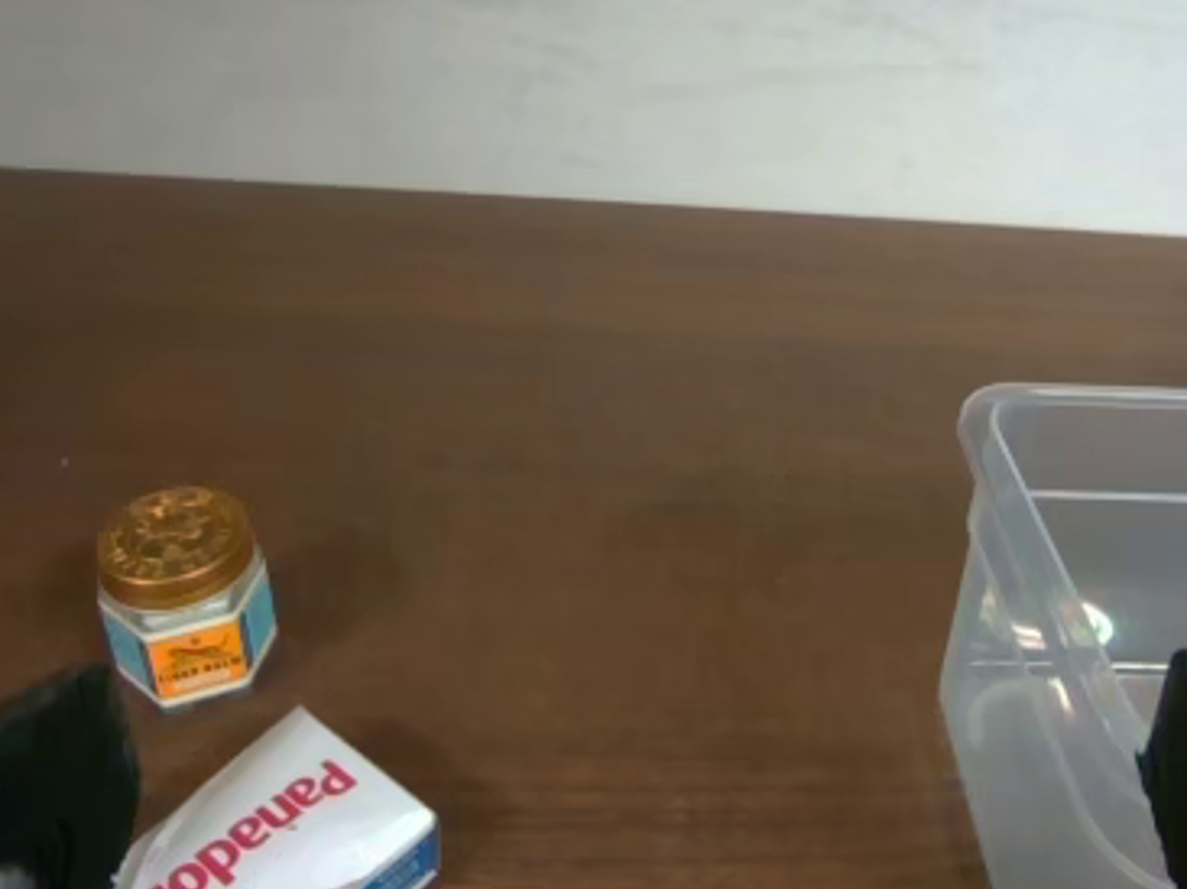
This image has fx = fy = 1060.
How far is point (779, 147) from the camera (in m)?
0.617
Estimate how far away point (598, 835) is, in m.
0.268
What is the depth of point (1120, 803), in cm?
19.5
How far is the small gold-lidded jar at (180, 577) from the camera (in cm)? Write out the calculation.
Physical size: about 5.8 cm
Endpoints: (164, 492), (205, 698)
Apparent size = sqrt((205 - 164)^2 + (698 - 492)^2) = 210 px
Depth = focal length * physical size / apparent size = 1060 * 5.8 / 210 = 29.3 cm
